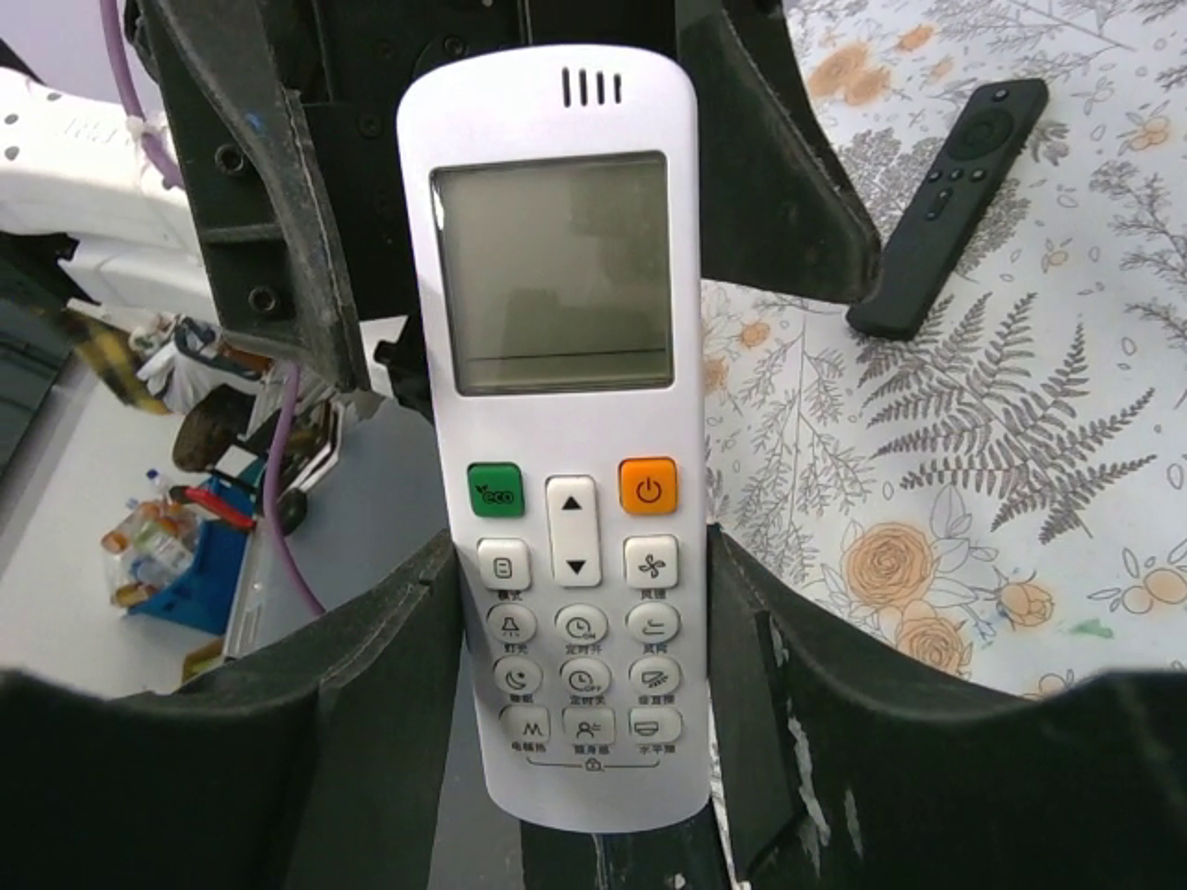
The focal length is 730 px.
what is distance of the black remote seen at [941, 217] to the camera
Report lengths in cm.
About 36.4 centimeters.

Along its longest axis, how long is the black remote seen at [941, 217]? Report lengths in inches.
About 6.0 inches.

